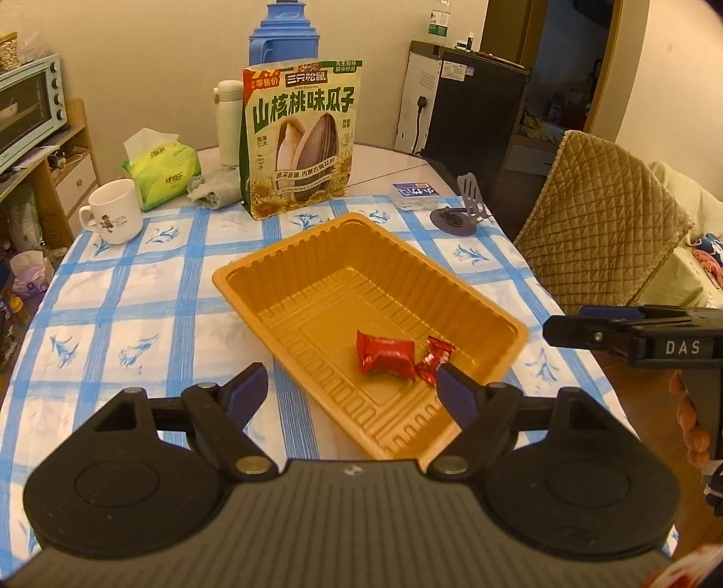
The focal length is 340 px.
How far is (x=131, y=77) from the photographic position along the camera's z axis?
0.833 meters

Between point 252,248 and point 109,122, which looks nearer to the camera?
point 252,248

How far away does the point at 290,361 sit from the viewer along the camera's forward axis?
269 millimetres

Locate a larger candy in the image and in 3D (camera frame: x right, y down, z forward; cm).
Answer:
(384, 357), at (3.1, 7.0, 32.6)

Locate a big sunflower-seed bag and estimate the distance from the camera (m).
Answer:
(300,140), 0.477 m

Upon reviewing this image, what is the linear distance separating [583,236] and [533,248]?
184 mm

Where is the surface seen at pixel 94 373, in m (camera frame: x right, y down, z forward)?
(-0.292, 0.099, 0.290)

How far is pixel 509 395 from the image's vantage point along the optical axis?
0.294 feet

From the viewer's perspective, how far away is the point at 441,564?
1.39 inches

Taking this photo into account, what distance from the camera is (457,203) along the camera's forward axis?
636mm

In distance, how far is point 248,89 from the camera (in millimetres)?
368

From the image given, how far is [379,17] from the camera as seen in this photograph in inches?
34.25

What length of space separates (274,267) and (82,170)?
1144mm

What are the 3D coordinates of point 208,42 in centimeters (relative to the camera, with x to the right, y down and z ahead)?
(-48.7, -82.0, 83.9)

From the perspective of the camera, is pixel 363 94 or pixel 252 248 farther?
pixel 363 94

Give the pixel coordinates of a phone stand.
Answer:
[465, 212]

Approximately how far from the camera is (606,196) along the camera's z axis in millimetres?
652

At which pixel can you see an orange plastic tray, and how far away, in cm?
(253,276), 35.8 cm

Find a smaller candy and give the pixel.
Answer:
(436,359)

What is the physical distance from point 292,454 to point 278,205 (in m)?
0.391

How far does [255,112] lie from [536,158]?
3.370 metres

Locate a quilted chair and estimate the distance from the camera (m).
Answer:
(601, 226), 0.680 m
